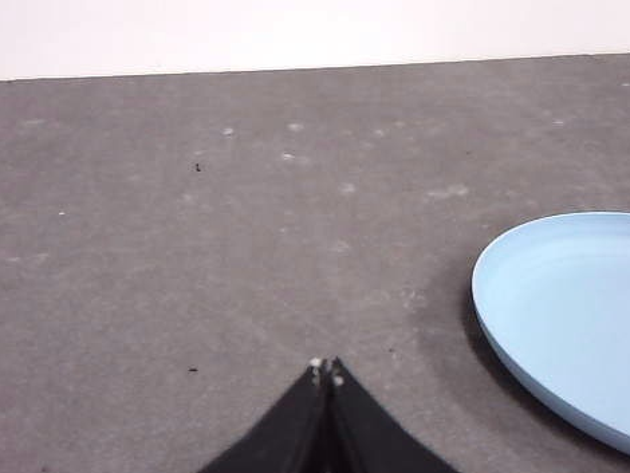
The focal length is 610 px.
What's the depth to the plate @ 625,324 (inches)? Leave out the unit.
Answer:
12.8
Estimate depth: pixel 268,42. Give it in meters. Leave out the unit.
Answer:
0.747
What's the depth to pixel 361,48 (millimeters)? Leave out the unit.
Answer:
770
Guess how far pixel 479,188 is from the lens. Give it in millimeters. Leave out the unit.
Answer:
480
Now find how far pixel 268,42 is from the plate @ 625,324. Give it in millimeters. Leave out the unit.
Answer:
554
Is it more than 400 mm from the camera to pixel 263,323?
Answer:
no
